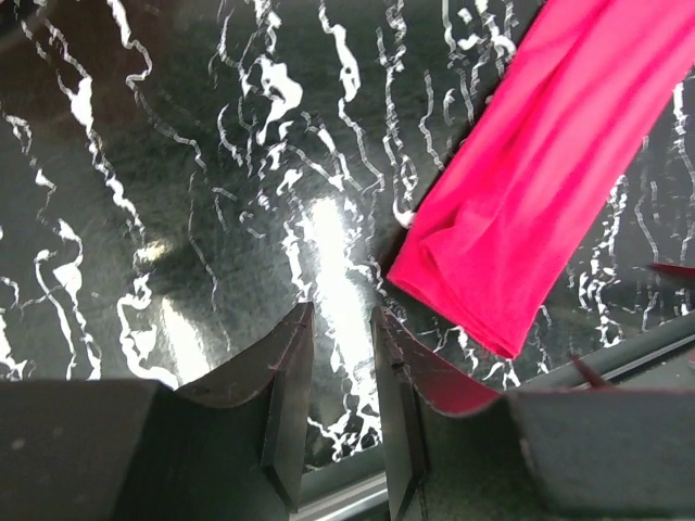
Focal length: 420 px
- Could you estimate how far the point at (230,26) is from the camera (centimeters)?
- 28.2 cm
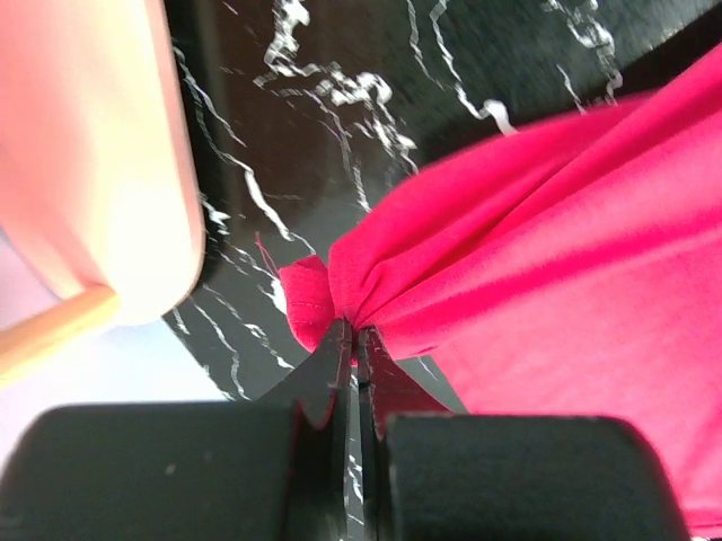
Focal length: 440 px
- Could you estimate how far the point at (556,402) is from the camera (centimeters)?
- 25.7 cm
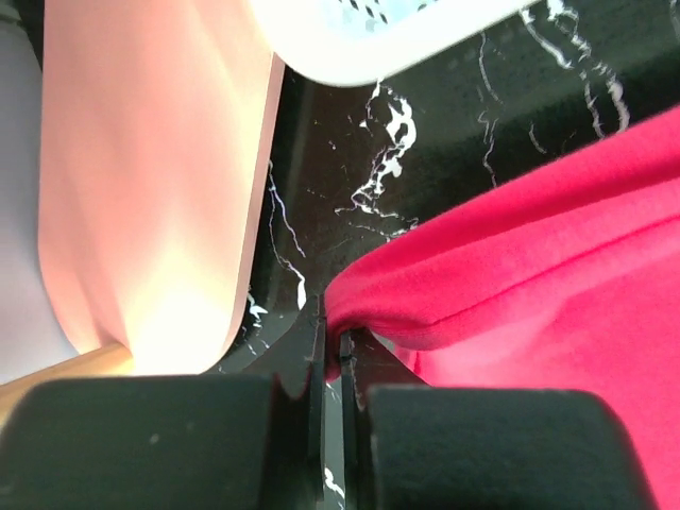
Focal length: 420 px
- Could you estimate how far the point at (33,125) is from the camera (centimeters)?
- 31.7 cm
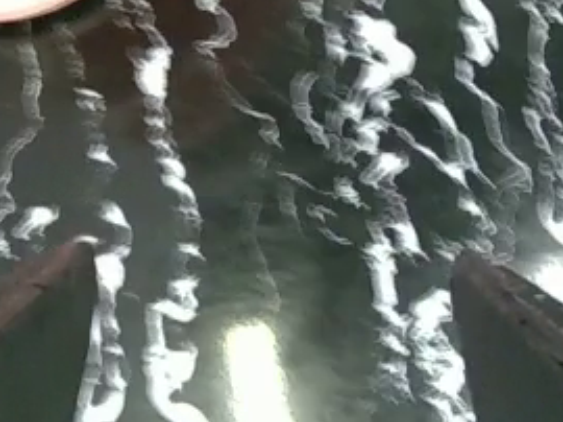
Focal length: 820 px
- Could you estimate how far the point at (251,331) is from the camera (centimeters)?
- 42.6 cm
